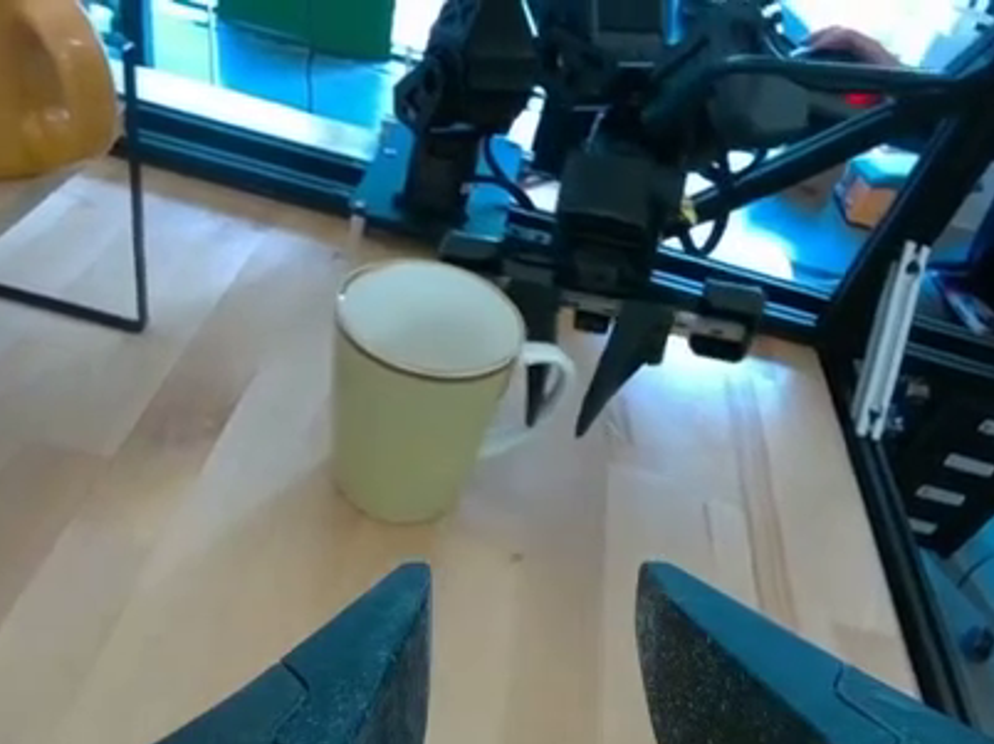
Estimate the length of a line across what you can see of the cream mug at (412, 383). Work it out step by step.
Real span: about 13.1 cm
Endpoints: (332, 465), (501, 295)
Span in the image = sqrt((501 - 332)^2 + (465 - 295)^2) = 240 px
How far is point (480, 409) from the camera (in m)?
0.39
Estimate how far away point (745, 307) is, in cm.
43.2
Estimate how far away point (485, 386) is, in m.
0.38
